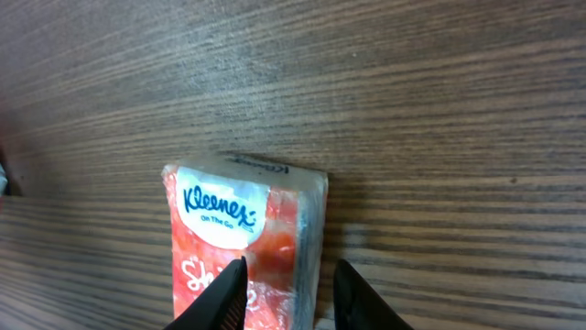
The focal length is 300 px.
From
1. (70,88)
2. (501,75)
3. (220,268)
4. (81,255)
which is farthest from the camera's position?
(81,255)

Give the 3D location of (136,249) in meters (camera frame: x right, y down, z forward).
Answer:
(-0.084, 0.047, 0.162)

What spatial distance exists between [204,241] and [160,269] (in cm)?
7.4

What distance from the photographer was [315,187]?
3.70 inches

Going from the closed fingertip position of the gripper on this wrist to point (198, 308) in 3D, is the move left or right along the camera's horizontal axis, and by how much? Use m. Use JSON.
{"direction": "left", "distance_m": 0.019}

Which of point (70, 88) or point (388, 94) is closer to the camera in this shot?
point (388, 94)

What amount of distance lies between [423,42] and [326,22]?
0.03 m

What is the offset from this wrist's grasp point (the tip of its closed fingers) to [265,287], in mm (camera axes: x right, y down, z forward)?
(-8, 5, 1)

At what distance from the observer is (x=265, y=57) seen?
0.348 ft

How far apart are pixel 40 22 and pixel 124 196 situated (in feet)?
0.33

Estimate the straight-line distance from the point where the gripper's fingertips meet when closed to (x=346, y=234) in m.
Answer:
0.03

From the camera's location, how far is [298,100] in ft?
0.34

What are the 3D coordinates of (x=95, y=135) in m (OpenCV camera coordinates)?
(-0.102, -0.015, 0.154)

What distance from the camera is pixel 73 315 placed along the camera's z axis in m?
0.21

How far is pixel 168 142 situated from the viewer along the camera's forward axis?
13.5 cm

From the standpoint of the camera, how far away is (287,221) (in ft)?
0.29

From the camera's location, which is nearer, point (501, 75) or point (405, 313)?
point (501, 75)

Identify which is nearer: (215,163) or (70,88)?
(215,163)

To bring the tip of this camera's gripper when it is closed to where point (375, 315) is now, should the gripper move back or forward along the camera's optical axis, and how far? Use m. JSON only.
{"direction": "back", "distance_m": 0.035}

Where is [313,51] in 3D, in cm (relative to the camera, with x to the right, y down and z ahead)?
(0.8, -3.7, 9.9)

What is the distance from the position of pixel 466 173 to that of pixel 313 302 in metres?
0.07

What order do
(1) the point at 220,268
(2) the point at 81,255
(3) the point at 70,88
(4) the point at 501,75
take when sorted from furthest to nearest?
(2) the point at 81,255, (3) the point at 70,88, (1) the point at 220,268, (4) the point at 501,75

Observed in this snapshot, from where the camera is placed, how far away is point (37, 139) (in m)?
0.18

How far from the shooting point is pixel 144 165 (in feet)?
0.47

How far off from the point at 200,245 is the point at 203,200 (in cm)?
1.8

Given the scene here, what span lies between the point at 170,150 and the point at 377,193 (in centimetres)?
9.2

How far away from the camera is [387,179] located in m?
0.10
